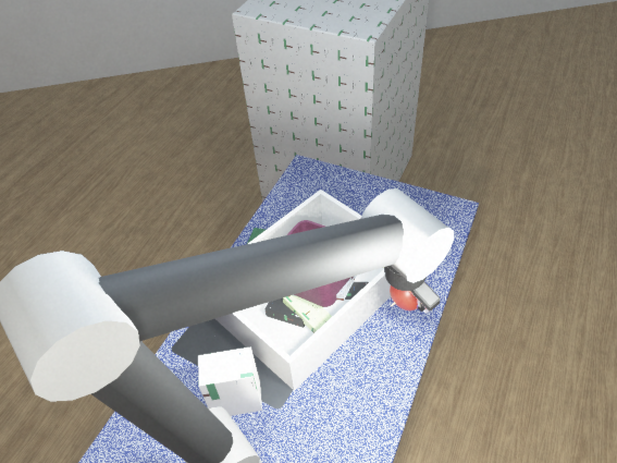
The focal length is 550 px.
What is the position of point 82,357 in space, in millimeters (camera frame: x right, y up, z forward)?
(-204, -114, 513)

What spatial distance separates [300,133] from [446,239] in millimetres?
1473

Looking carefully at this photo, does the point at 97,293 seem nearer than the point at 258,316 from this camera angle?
Yes

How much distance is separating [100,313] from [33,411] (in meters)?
1.871

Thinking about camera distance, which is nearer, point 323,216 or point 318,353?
point 318,353

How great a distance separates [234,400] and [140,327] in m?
0.605

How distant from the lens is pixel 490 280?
2350 mm

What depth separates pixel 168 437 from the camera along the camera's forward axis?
732 mm

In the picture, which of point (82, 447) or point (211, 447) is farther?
point (82, 447)

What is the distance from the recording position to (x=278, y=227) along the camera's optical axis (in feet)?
4.437

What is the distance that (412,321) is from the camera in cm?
128.5

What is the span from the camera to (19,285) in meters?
0.527

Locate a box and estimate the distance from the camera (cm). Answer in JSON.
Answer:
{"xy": [230, 381], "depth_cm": 105.4}

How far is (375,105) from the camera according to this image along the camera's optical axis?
197.7 centimetres

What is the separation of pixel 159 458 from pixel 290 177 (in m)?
0.842

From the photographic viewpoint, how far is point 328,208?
4.702 ft

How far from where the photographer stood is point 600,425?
1.905 m

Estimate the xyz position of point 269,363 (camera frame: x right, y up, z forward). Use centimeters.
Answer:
(-8.4, -28.6, 120.6)
